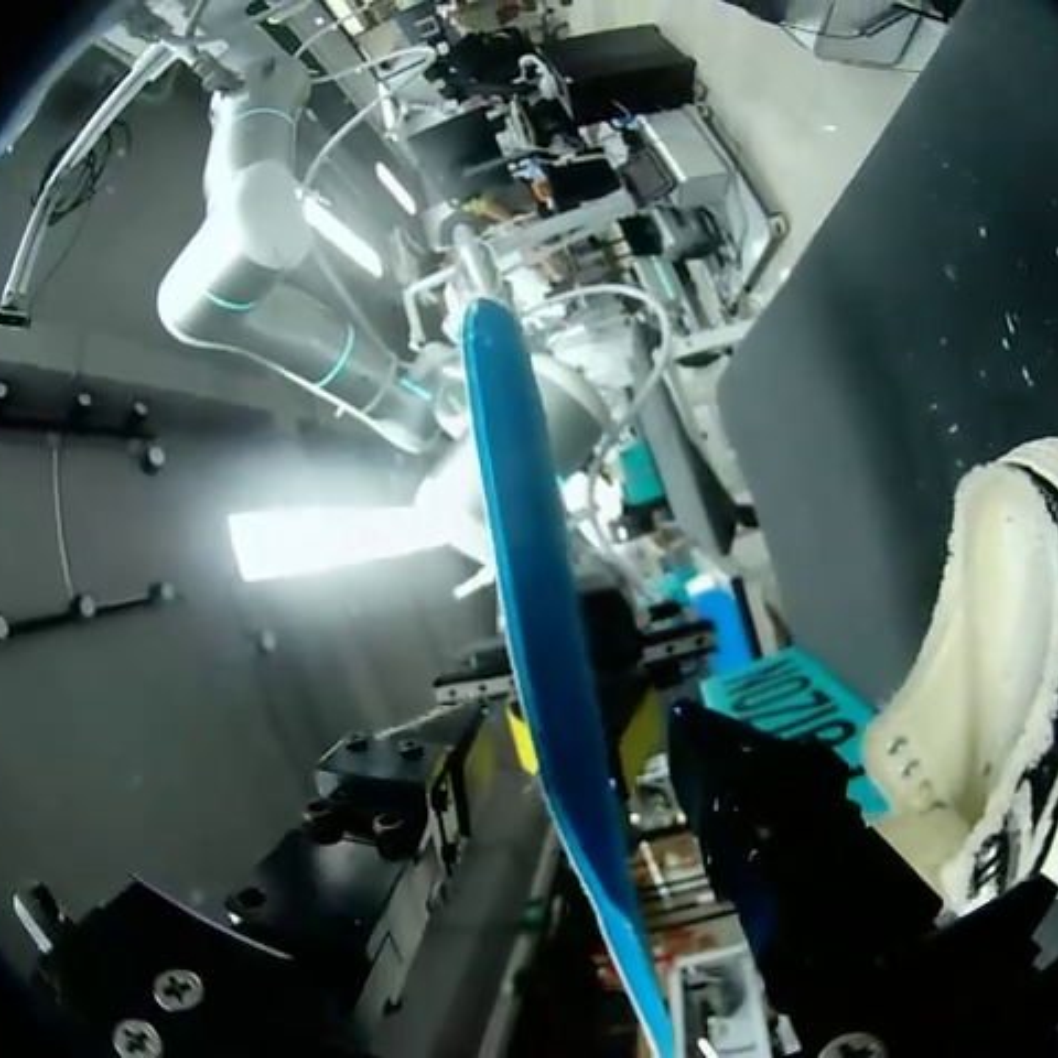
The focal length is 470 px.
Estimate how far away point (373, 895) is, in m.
0.05
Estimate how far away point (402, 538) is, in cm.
269.2
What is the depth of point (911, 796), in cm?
15.5
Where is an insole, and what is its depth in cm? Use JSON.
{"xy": [534, 664], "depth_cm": 8.7}
